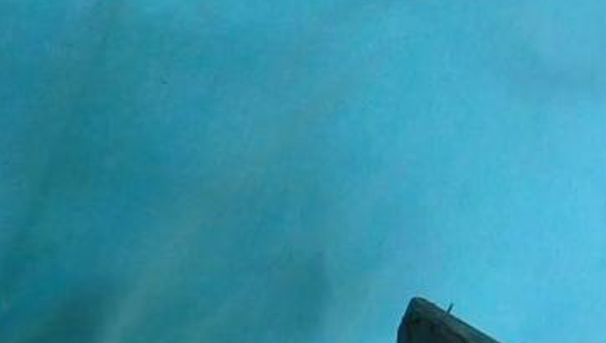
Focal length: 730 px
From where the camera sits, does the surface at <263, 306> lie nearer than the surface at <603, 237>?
yes
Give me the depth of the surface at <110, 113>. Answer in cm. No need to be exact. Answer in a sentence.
Along the camera's viewing axis, the surface at <110, 113> is 15 cm out.
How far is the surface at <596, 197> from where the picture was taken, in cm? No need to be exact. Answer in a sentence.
The range from the camera to the surface at <596, 197> is 25 cm.
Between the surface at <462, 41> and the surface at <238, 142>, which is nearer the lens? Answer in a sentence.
Of the surface at <238, 142> and the surface at <462, 41>, nearest the camera position is the surface at <238, 142>.
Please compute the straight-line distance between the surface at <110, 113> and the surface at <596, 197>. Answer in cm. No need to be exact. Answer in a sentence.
A string stretched from the surface at <110, 113> to the surface at <596, 197> would measure 17 cm.
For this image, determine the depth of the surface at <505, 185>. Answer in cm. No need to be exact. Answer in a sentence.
The camera's distance to the surface at <505, 185> comes out to 23 cm.
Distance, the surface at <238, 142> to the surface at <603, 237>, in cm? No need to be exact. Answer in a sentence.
The distance from the surface at <238, 142> to the surface at <603, 237> is 15 cm.
